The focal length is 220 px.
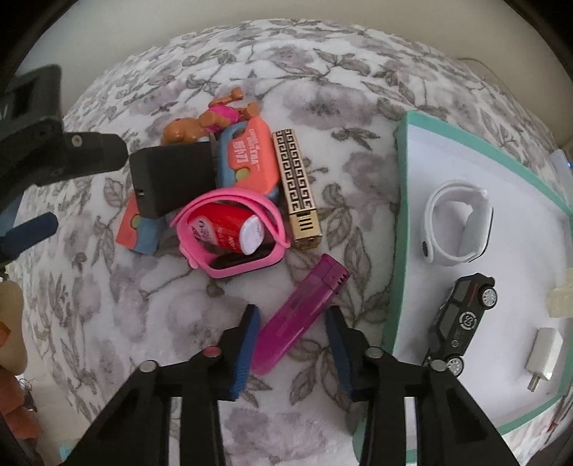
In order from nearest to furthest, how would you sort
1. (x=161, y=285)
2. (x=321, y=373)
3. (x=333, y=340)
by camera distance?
(x=333, y=340) < (x=321, y=373) < (x=161, y=285)

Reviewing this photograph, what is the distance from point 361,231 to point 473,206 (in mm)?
88

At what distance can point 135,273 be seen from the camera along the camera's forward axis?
14.4 cm

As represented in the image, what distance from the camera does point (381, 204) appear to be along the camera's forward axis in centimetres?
14.0

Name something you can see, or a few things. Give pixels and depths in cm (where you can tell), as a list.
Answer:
- gold lighter (297, 190): 12.5 cm
- white band (458, 226)
- pink band (277, 256)
- black block (172, 181): 11.2 cm

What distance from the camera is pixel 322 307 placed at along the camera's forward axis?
12.1cm

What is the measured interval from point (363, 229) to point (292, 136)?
7.8 cm

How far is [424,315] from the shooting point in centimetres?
11.8

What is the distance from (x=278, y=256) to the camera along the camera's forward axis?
0.12 m

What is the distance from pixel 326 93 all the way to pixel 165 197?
0.506 ft

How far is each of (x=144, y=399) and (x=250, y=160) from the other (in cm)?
13.7

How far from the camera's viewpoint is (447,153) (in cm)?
14.0

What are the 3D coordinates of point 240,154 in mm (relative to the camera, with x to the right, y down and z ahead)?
(-33, -65, 134)

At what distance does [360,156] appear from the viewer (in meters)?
0.15

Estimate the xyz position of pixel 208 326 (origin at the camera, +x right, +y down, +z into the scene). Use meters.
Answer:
(-0.053, 0.048, 0.132)

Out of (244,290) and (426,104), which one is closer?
(244,290)

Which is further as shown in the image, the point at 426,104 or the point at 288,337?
the point at 426,104

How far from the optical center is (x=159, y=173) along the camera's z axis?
10.3cm
